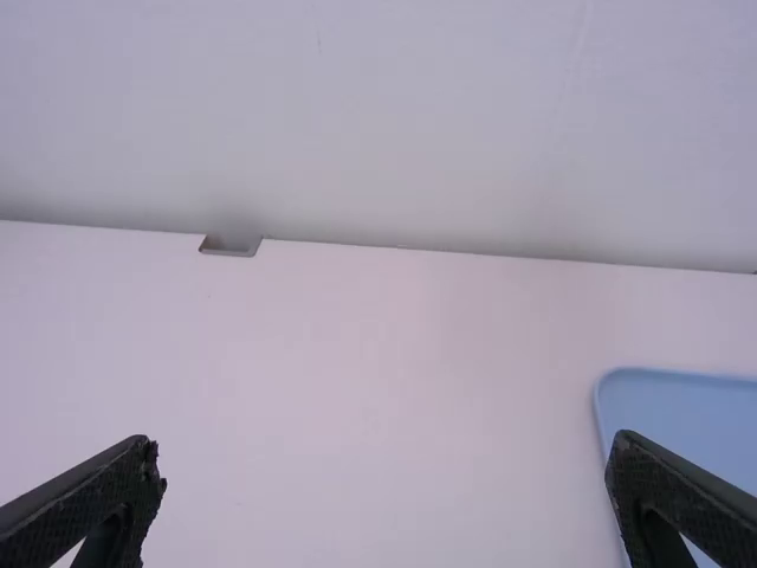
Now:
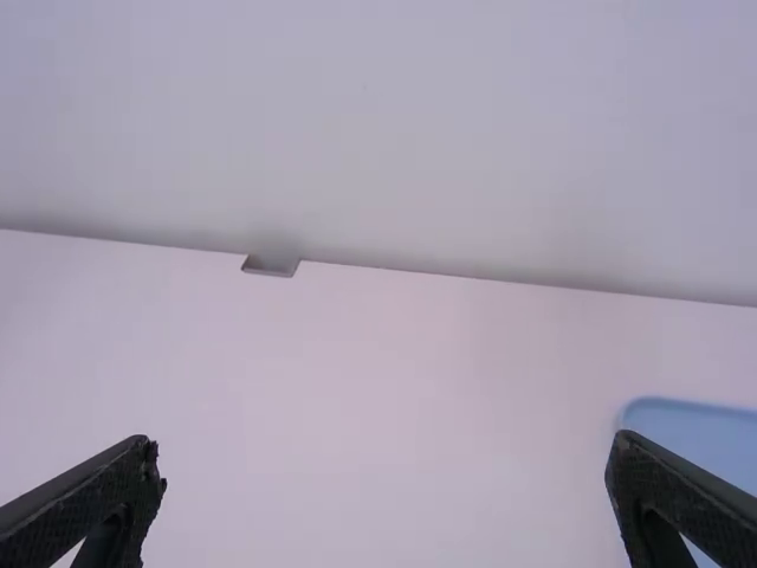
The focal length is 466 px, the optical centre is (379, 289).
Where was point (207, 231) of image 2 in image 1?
[162, 211]
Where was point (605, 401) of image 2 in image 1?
[580, 373]
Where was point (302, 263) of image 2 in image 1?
[264, 241]
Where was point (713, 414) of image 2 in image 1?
[688, 381]
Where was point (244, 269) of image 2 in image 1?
[202, 250]
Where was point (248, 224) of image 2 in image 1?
[205, 202]
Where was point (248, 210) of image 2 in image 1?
[204, 187]
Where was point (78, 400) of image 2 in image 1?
[23, 398]
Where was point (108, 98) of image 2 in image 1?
[36, 66]
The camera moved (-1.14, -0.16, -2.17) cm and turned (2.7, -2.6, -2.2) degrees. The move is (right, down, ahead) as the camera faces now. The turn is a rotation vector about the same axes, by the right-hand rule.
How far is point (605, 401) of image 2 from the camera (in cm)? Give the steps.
Match in image 1: (580, 373)
Lens distortion: small
Without the rotation = (580, 373) rotated by (-2.7, 2.6, 2.2) degrees = (604, 406)
Parallax in y = 406 − 401 = 5 px, too small to triangulate
Depth by eye ≈ 39.6 cm
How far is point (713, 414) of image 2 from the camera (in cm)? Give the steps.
Match in image 1: (688, 381)
Lens distortion: small
Without the rotation = (688, 381) rotated by (-2.7, 2.6, 2.2) degrees = (719, 420)
Parallax in x = 719 − 713 = 6 px, too small to triangulate
Depth by eye ≈ 38.1 cm
